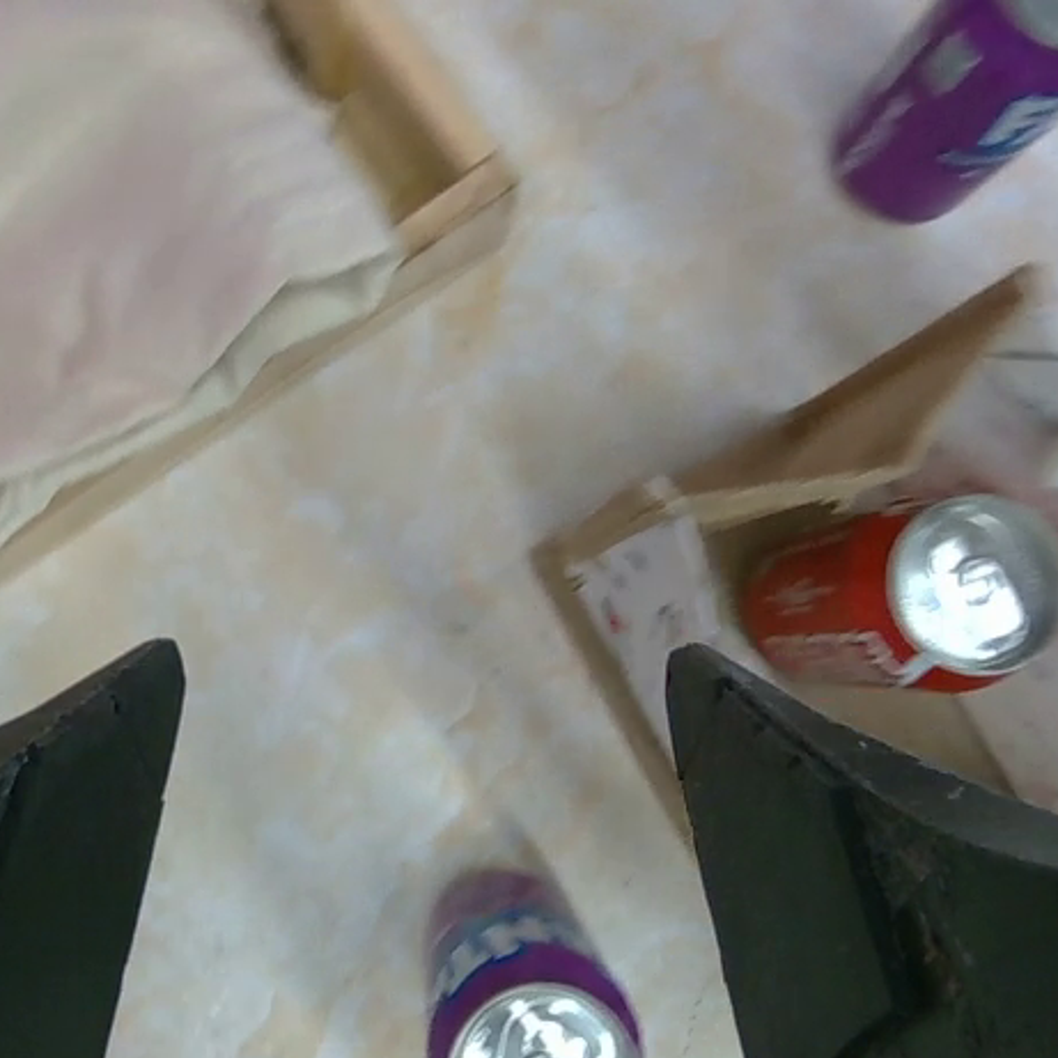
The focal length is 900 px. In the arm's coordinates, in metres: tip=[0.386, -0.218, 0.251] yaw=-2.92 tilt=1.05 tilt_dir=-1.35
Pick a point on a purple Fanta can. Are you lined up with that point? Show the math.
Purple Fanta can: at (983, 79)
Where the gripper would land if lowered vertically: (437, 696)
Offset right in the image: about 0.194 m
Offset up in the image: about 0.210 m
Image right, in the arm's axes = (cos(yaw), sin(yaw)) = (cos(-2.92), sin(-2.92)) = (-0.976, -0.220)
Image up, in the arm's axes = (-sin(yaw), cos(yaw)) = (0.220, -0.976)
Move = offset right * image right + offset up * image up = 0.194 * (-0.976, -0.220) + 0.210 * (0.220, -0.976) = (-0.143, -0.248) m
Goal = tip + move = (0.386, -0.218) + (-0.143, -0.248) = (0.243, -0.466) m
Distance to move = sqrt((-0.143)^2 + (-0.248)^2) = 0.286 m
Lined up (within 0.02 m)? 0.286 >= 0.02, so no
